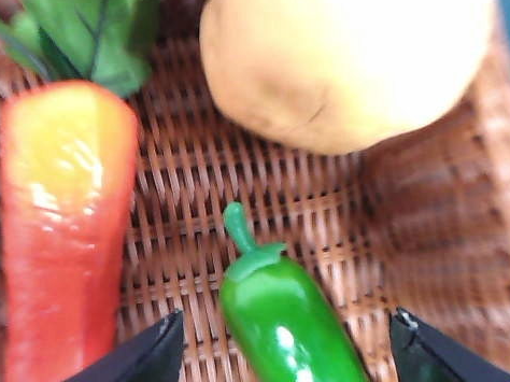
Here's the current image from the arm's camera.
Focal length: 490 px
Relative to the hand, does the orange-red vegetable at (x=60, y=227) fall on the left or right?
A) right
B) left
B)
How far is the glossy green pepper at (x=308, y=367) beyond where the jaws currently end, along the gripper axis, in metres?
0.020 m
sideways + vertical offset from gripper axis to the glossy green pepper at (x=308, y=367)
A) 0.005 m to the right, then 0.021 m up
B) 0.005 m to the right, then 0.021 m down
B)
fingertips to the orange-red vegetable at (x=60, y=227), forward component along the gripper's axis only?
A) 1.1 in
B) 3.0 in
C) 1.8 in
A)
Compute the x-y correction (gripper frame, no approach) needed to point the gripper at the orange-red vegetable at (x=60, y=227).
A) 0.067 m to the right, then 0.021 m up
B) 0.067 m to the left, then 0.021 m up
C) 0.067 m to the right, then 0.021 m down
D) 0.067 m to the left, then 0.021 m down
B)
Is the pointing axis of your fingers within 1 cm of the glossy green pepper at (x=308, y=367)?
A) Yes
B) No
B)
